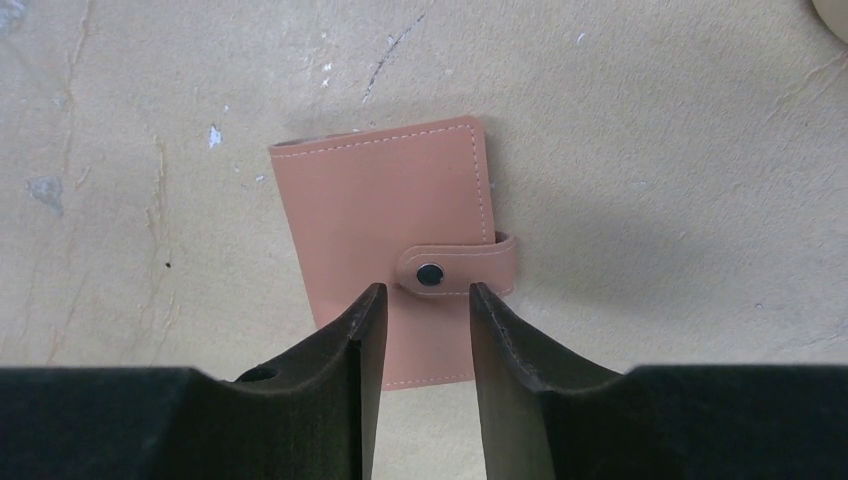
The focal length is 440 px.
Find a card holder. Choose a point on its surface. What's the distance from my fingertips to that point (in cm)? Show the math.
Where the fingertips would meet: at (427, 291), depth: about 15.0 cm
Card holder: at (385, 215), depth: about 15.3 cm
Ahead = object depth - fingertip depth = 15.3 - 15.0 = 0.3 cm
Right of the fingertips: about -1.5 cm
Down from the fingertips: about -2.6 cm
Total distance = sqrt(ahead^2 + right^2 + down^2) = sqrt(0.3^2 + (-1.5)^2 + (-2.6)^2) = 3.0 cm
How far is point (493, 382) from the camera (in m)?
0.091
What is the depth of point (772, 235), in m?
0.159
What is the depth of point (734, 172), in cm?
15.2
